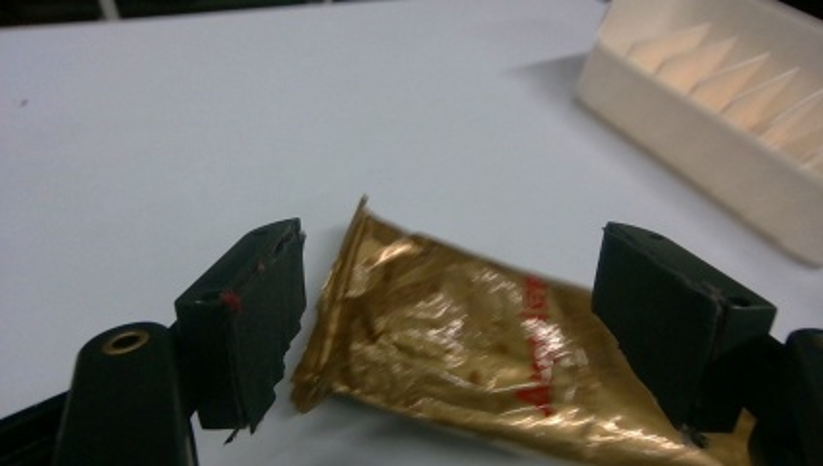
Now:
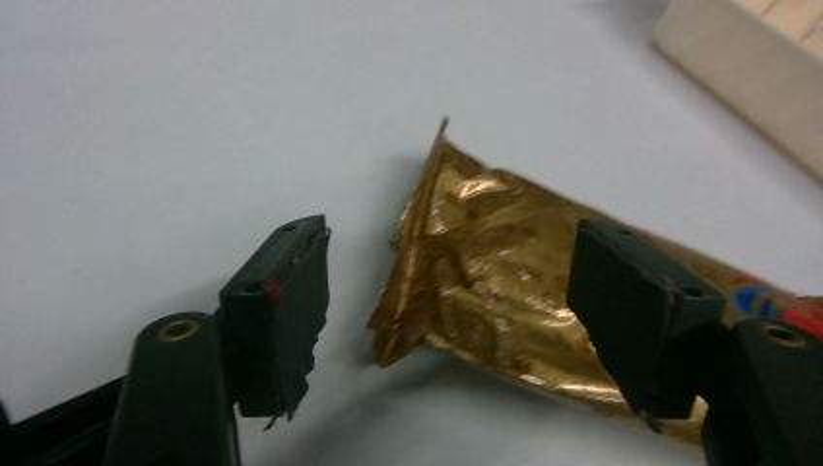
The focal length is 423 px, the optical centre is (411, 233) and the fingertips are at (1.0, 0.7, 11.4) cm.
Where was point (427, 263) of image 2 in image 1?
[347, 321]
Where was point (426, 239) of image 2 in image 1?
[347, 301]
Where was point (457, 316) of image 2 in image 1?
[362, 366]
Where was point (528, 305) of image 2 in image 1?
[424, 352]
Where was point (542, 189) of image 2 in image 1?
[450, 248]
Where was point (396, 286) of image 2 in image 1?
[319, 343]
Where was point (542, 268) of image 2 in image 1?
[440, 319]
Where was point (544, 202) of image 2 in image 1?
[450, 261]
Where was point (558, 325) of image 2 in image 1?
[449, 367]
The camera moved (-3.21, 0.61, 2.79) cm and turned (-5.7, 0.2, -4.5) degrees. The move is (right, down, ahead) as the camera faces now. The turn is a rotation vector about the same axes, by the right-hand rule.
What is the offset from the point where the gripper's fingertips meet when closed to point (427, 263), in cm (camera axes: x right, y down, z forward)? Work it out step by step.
Same point in image 1: (347, 321)
Lens distortion: small
With the camera's turn undone = (347, 321) rotated by (5.7, -0.2, 4.5) degrees = (341, 273)
Disparity in x = 341 - 427 = -86 px
Pixels from centre = 341 - 411 = -70 px
Depth = (focal length * move right - pixels from centre * move ahead) / disparity = (423 * (-3.21) - (-70) * 2.79) / (-86) = (-1357.83 - (-195.3)) / (-86) = -1162.53 / (-86) = 13.5 cm
Right of the camera = (x - centre x) * depth / focal length = (427 - 411) * 13.5 / 423 = 0.5 cm
Down from the camera = (y - centre y) * depth / focal length = (263 - 233) * 13.5 / 423 = 1.0 cm
Offset = (right, down, depth) - fingertips = (0.5, 1.0, 13.5) - (1.0, 0.7, 11.4) = (-0.5, 0.3, 2.1) cm
Between the fingers? no
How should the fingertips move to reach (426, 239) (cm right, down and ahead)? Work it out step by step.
Same point in image 1: (347, 301)
Lens distortion: small
With the camera's turn undone = (347, 301) rotated by (5.7, -0.2, 4.5) degrees = (343, 253)
Disparity in x = 343 - 426 = -83 px
Pixels from centre = 343 - 411 = -68 px
Depth = (focal length * move right - pixels from centre * move ahead) / disparity = (423 * (-3.21) - (-68) * 2.79) / (-83) = (-1357.83 - (-189.72)) / (-83) = -1168.11 / (-83) = 14.1 cm
Right of the camera = (x - centre x) * depth / focal length = (426 - 411) * 14.1 / 423 = 0.5 cm
Down from the camera = (y - centre y) * depth / focal length = (239 - 233) * 14.1 / 423 = 0.2 cm
Offset = (right, down, depth) - fingertips = (0.5, 0.2, 14.1) - (1.0, 0.7, 11.4) = (-0.5, -0.5, 2.7) cm
Between the fingers? no
